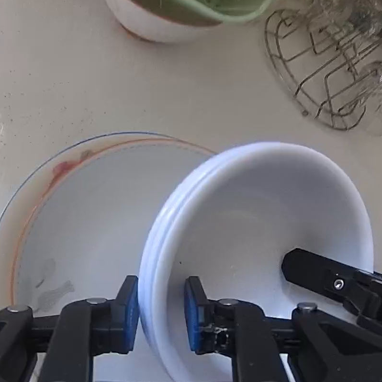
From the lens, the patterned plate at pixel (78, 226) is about twenty centimetres away.
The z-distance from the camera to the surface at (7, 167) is twenty-two centimetres.
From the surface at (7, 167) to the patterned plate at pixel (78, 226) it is seven centimetres.
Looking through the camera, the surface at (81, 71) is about twenty-seven centimetres away.
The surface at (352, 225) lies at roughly seventeen centimetres from the camera.
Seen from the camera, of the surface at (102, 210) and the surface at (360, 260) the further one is the surface at (102, 210).
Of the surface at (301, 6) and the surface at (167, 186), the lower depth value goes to the surface at (167, 186).
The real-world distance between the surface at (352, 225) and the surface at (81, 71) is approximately twenty-two centimetres.
